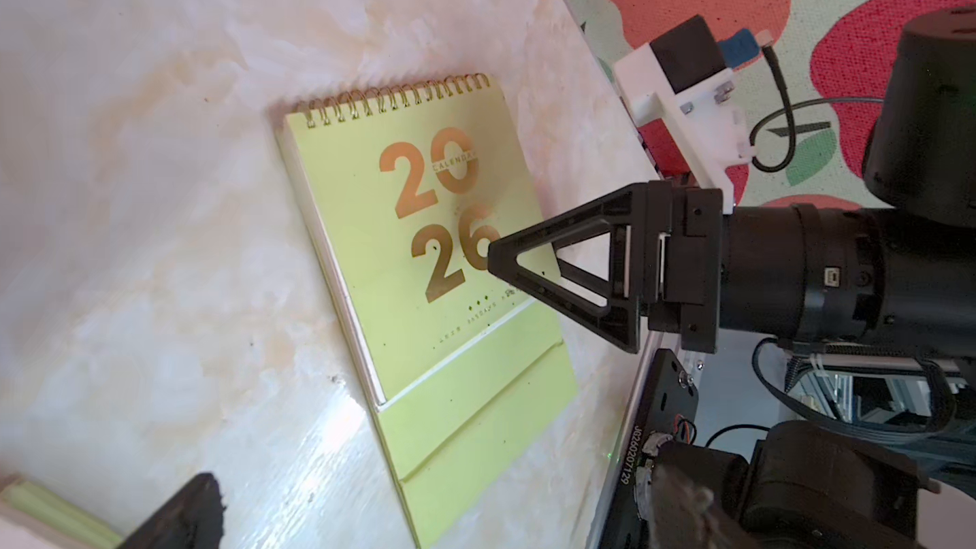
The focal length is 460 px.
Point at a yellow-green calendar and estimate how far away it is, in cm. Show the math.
Position in the image: (412, 180)
Edge pixels: (380, 88), (509, 464)
Size in the image = sqrt((509 - 380)**2 + (464 - 88)**2) = 398 px
Actual size ~ 21.9 cm
Distance from the camera = focal length * actual size / size in the image = 460 * 21.9 / 398 = 25.3 cm
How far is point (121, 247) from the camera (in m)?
0.173
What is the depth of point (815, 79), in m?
0.396
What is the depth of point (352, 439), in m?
0.219
